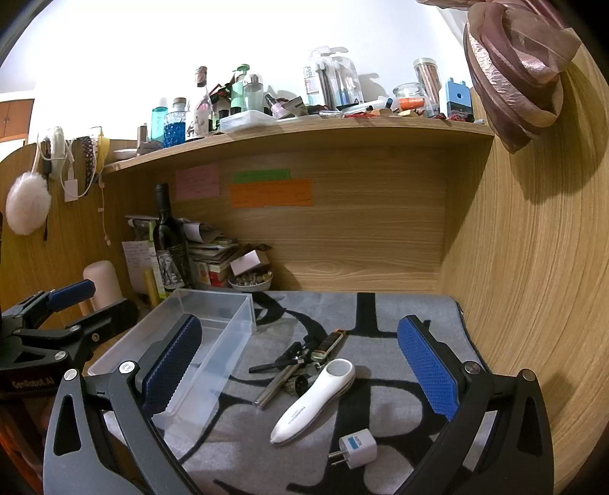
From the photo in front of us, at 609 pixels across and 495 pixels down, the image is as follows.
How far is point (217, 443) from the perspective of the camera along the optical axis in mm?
193

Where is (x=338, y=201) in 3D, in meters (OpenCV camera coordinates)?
(0.091, -0.117, 0.523)

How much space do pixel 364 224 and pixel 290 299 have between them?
0.240 m

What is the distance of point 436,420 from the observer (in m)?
0.195

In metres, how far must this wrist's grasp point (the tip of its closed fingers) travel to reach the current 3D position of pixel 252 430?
0.201

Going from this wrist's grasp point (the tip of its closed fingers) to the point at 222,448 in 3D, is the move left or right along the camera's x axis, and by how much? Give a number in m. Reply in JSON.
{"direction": "left", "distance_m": 0.088}

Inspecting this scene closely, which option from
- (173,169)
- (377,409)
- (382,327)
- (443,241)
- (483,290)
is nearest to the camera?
(377,409)

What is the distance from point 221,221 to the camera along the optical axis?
0.599m

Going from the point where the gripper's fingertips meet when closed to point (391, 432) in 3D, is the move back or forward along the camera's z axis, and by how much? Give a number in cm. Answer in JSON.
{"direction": "forward", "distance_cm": 6.9}

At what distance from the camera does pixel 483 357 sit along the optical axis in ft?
0.851

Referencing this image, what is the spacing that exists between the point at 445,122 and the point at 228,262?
51.7 centimetres

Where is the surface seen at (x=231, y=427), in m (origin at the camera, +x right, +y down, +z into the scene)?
(-0.080, 0.210, 0.219)

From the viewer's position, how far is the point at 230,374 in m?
0.307

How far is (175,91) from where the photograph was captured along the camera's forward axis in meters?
0.518

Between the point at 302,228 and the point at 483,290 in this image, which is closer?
the point at 483,290

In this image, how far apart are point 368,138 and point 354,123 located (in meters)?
0.105

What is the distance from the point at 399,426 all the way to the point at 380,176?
1.551 feet

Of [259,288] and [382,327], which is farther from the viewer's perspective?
[259,288]

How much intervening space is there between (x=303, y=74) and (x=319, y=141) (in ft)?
0.646

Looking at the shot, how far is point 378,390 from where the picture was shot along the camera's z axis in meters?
0.266

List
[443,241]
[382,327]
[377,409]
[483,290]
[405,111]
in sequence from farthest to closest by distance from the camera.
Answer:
[443,241]
[382,327]
[483,290]
[405,111]
[377,409]

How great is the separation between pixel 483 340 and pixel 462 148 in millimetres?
349

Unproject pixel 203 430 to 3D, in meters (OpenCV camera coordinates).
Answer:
(-0.115, 0.214, 0.208)

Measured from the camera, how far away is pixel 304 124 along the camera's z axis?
0.943ft

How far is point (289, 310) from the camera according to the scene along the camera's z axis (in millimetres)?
477

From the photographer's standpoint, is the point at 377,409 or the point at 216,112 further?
the point at 216,112

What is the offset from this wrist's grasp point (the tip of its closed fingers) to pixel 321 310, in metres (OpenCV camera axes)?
(0.045, 0.080, 0.341)
